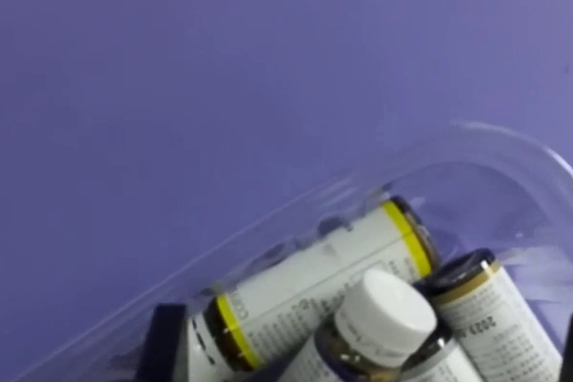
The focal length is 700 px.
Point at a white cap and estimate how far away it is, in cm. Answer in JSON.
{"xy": [385, 314], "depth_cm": 17.1}
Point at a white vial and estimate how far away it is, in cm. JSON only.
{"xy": [344, 370], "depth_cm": 17.9}
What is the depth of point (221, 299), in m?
0.194
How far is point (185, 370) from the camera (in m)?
0.151
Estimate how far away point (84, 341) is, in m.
0.244
